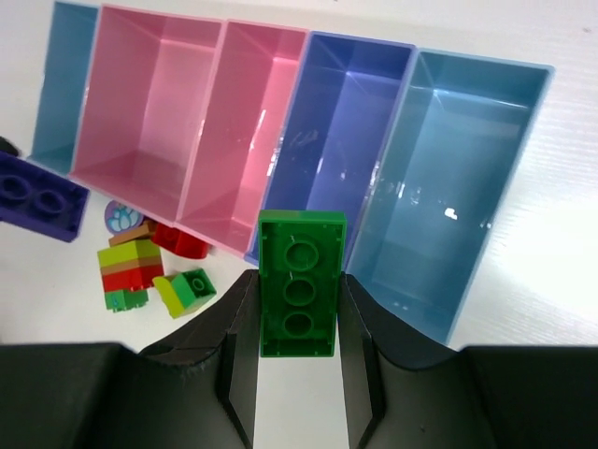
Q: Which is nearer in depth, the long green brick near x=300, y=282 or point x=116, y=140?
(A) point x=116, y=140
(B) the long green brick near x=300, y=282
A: B
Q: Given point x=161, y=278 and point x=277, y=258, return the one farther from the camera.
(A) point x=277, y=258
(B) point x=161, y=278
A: B
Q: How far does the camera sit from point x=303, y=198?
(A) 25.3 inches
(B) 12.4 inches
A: B
